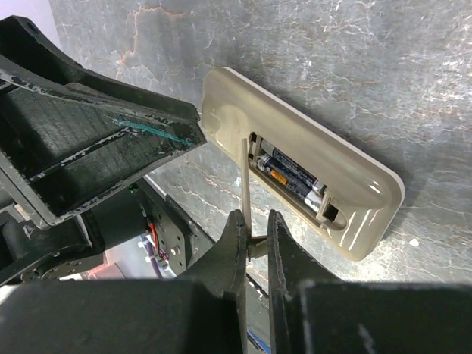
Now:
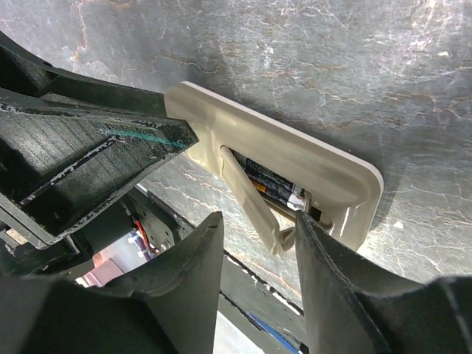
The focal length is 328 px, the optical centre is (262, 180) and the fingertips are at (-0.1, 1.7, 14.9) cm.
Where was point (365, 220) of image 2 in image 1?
[380, 228]
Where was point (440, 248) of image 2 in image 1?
[455, 269]
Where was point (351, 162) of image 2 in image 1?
[374, 166]
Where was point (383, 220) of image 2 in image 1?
[399, 236]
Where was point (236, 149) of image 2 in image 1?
[265, 138]
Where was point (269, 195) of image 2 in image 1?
[288, 189]
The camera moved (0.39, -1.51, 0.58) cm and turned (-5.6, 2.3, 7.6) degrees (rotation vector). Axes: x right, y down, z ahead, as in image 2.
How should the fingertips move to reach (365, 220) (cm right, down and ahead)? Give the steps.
Match in image 1: (380, 228)
Lens distortion: small
Without the rotation = (380, 228) rotated by (5.6, -2.3, -7.6) degrees = (368, 180)
Parallax in y = 180 - 220 = -40 px
Pixels from centre = 180 - 180 = 0 px
Depth = (focal length * move down - pixels from centre * move ahead) / parallax = (328 * (-1.51) - 0 * 0.58) / (-40) = (-495.28 - 0) / (-40) = -495.28 / (-40) = 12.4 cm
Right of the camera = (x - centre x) * depth / focal length = (365 - 262) * 12.4 / 328 = 3.9 cm
Down from the camera = (y - centre y) * depth / focal length = (220 - 180) * 12.4 / 328 = 1.5 cm
Offset = (right, down, depth) - fingertips = (3.9, 1.5, 12.4) - (-0.1, 1.7, 14.9) = (4.0, -0.2, -2.5) cm
If I closed now, would that point be between the fingertips? no
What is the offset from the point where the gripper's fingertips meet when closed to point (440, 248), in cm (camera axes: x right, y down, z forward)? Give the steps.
Match in image 1: (455, 269)
Lens distortion: small
Without the rotation = (455, 269) rotated by (5.6, -2.3, -7.6) degrees = (442, 210)
Parallax in y = 210 - 248 = -38 px
Pixels from centre = 210 - 180 = 30 px
Depth = (focal length * move down - pixels from centre * move ahead) / parallax = (328 * (-1.51) - 30 * 0.58) / (-38) = (-495.28 - 17.4) / (-38) = -512.68 / (-38) = 13.5 cm
Right of the camera = (x - centre x) * depth / focal length = (440 - 262) * 13.5 / 328 = 7.3 cm
Down from the camera = (y - centre y) * depth / focal length = (248 - 180) * 13.5 / 328 = 2.8 cm
Offset = (right, down, depth) - fingertips = (7.3, 2.8, 13.5) - (-0.1, 1.7, 14.9) = (7.4, 1.1, -1.4) cm
If I closed now, would that point be between the fingertips? no
